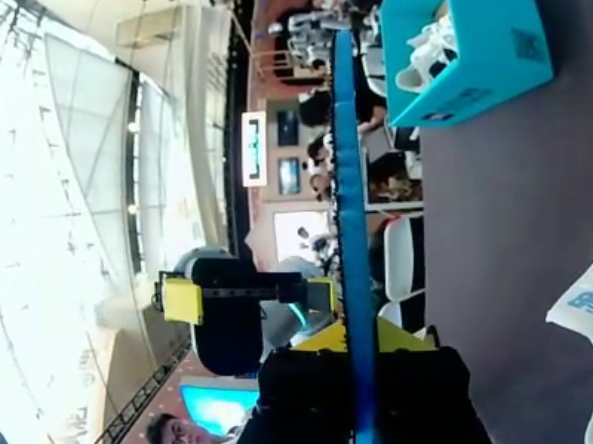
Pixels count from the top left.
how far is pixel (x=252, y=344) from pixel (x=575, y=286) in real life
[centimetres] It's about 26.2 cm.
What's the length of the vector from pixel (x=159, y=170) to pixel (x=481, y=209) (centimetres)? About 689.1 cm.
What depth would a depth sensor at the camera report for pixel (x=159, y=170) (centimetres)? It's about 639.5 cm away.
is pixel (x=481, y=209) nearer to camera compared to pixel (x=575, y=286)
Answer yes or no. no
Is distance camera to pixel (x=252, y=344) smaller than 20 cm? Answer yes or no. no
